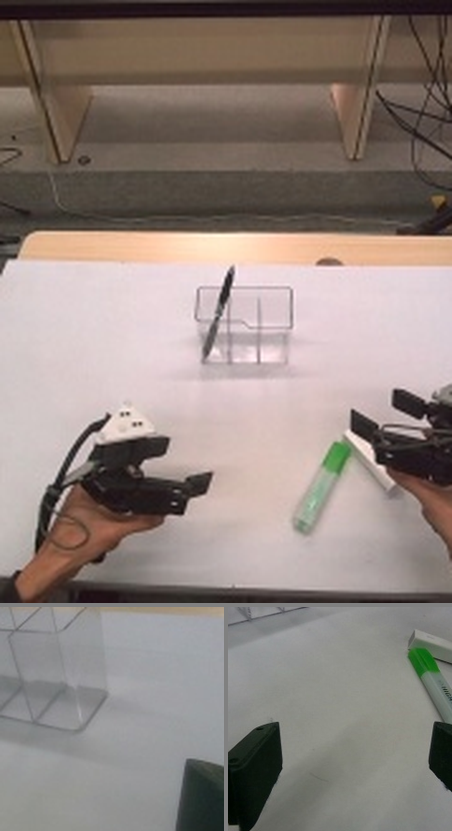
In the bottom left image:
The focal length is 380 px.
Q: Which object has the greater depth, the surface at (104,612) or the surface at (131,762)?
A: The surface at (104,612).
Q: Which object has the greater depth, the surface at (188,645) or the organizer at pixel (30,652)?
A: The surface at (188,645).
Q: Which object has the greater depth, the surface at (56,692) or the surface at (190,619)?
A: The surface at (190,619).
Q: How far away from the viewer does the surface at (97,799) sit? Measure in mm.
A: 244 millimetres.
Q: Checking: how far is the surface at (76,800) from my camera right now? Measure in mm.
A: 244 millimetres.
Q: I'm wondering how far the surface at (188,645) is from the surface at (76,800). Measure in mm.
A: 202 millimetres.
